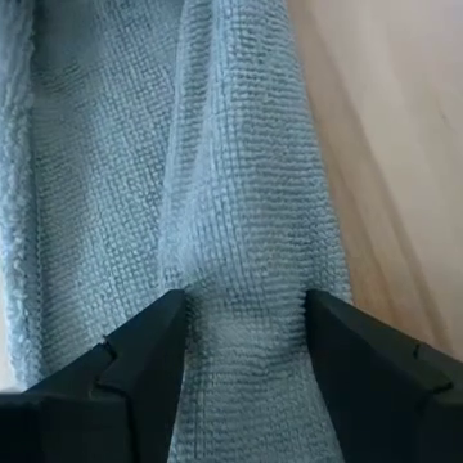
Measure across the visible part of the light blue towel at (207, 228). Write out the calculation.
Physical size ≈ 10.1 cm
Edges: (0, 234), (335, 225)
Size in the image = √((335 − 0)² + (234 − 225)²) = 335 px
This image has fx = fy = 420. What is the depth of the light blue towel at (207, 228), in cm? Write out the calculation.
Depth = focal length × physical size / size in the image = 420 × 10.1 / 335 = 12.7 cm
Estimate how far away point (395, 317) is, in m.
0.108
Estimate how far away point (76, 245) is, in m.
0.128
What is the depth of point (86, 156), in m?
0.132
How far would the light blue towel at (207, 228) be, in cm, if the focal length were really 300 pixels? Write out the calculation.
Depth = focal length × physical size / size in the image = 300 × 10.1 / 335 = 9.0 cm
